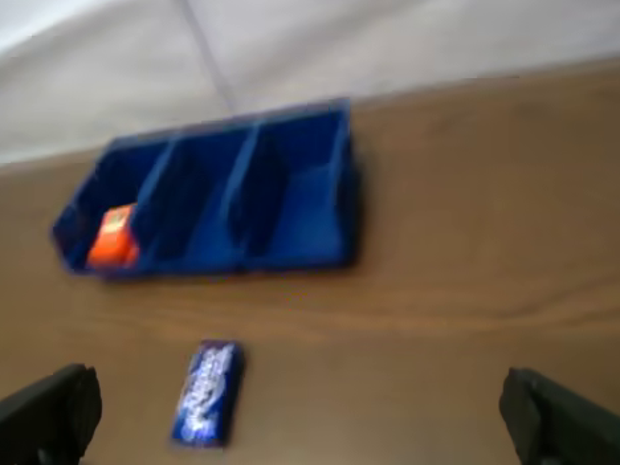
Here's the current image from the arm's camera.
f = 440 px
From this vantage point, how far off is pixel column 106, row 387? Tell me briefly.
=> It's 0.383 m away.
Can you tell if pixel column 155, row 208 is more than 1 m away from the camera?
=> no
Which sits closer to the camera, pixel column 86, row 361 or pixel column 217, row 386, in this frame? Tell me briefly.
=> That would be pixel column 217, row 386.
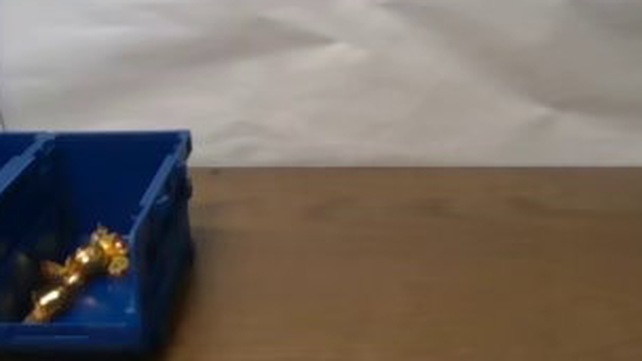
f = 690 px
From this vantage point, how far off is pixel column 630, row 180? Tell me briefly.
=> It's 0.589 m away.
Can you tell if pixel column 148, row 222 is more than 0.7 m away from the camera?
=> no
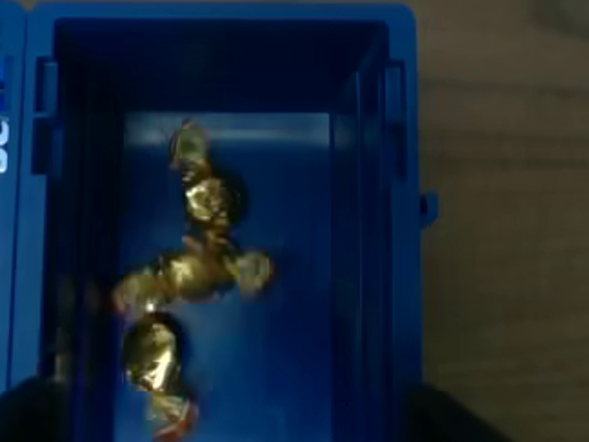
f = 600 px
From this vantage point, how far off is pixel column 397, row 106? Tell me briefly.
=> It's 0.154 m away.
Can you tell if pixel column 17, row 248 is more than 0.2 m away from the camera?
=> no
